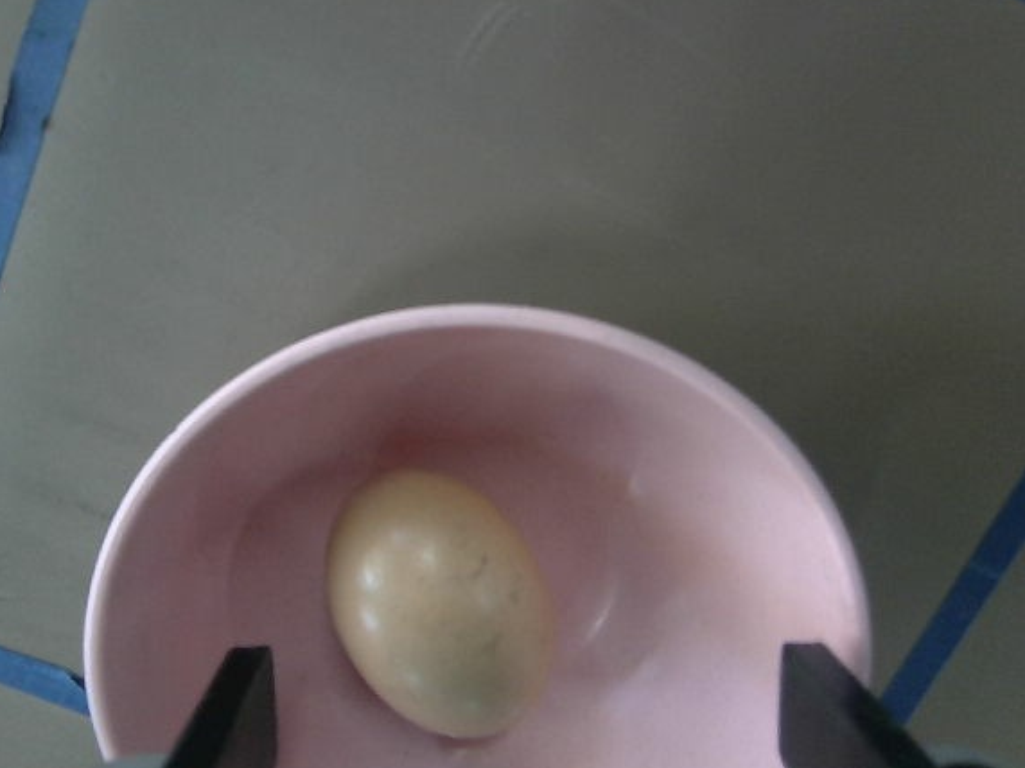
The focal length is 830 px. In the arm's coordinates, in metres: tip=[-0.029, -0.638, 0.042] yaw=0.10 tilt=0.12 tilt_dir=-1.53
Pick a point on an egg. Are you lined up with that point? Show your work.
Egg: at (438, 596)
Where the gripper would land: (518, 638)
Error right in the picture ≈ -0.016 m
Error up in the picture ≈ 0.010 m
Picture right, in the arm's axes = (cos(yaw), sin(yaw)) = (cos(0.10), sin(0.10)) = (0.995, 0.100)
Picture up, in the arm's axes = (-sin(yaw), cos(yaw)) = (-0.100, 0.995)
Move = error right * picture right + error up * picture up = -0.016 * (0.995, 0.100) + 0.010 * (-0.100, 0.995) = (-0.017, 0.008) m
New position = tip + move = (-0.029, -0.638) + (-0.017, 0.008) = (-0.046, -0.630) m
Distance to move = sqrt((-0.017)^2 + 0.008^2) = 0.019 m
Lined up (within 0.02 m)? 0.019 < 0.02, so yes
